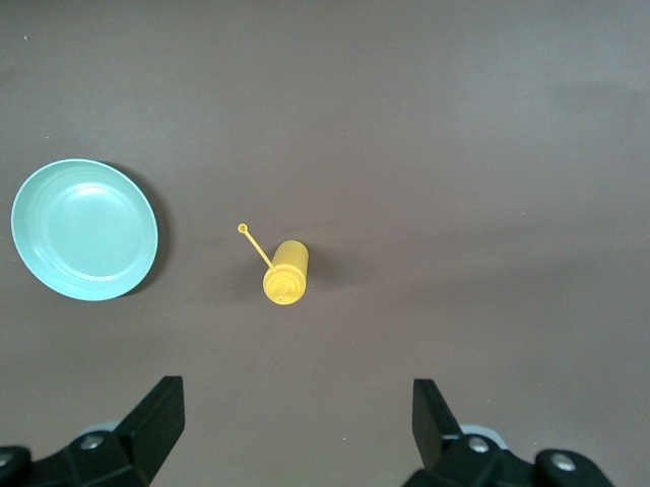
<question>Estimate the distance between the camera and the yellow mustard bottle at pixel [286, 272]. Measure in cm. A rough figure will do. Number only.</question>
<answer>43</answer>
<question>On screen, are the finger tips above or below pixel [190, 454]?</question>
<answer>above</answer>
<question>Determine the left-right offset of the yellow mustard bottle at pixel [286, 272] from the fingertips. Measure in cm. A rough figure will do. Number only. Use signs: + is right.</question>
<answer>-3</answer>
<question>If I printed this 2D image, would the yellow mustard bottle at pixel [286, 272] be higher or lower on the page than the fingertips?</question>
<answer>higher</answer>
